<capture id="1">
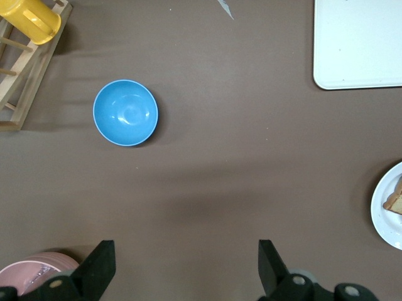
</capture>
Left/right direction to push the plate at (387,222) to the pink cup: left.
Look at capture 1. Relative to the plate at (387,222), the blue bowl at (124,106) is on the left in the image.
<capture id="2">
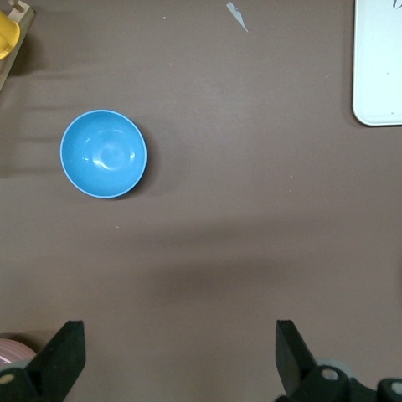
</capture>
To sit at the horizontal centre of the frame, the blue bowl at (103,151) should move right.
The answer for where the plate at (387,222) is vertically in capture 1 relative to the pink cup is up.
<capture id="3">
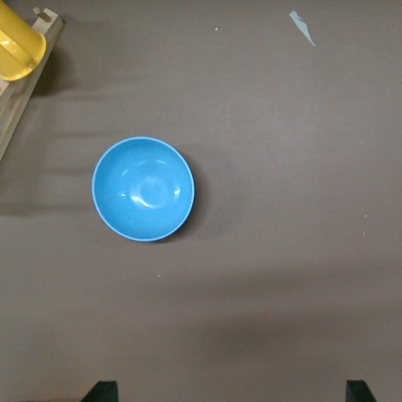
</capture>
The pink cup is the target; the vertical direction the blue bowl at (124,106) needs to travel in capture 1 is down.
